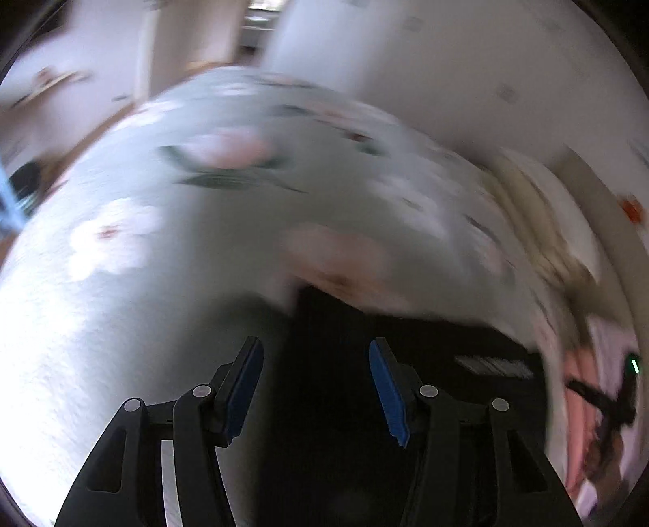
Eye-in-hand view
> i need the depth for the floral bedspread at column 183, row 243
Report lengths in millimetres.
271 millimetres, roughly.
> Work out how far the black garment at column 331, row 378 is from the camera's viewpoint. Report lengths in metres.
Depth: 0.254 metres.
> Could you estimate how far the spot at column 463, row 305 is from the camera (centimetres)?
Its depth is about 40.8 centimetres.
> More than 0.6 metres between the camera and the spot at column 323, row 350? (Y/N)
N
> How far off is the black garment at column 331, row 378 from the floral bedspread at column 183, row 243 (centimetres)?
Somewhere around 23.6 centimetres.
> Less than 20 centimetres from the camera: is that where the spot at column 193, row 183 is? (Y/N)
N
